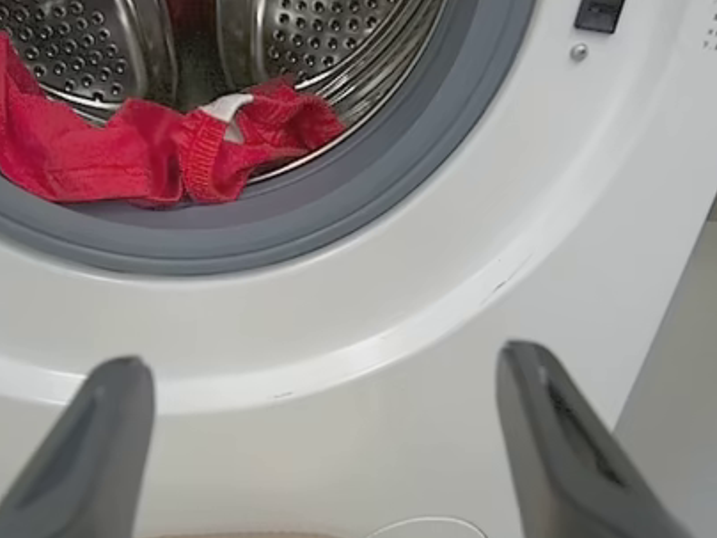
Could you estimate how far the point at column 181, row 128 is from the camera? -> ~46.0 centimetres
camera to the point at column 38, row 192 longer than camera to the point at column 469, row 533? -> no
Find the distance between the point at column 414, row 190 and the camera. -> ~43.8 centimetres
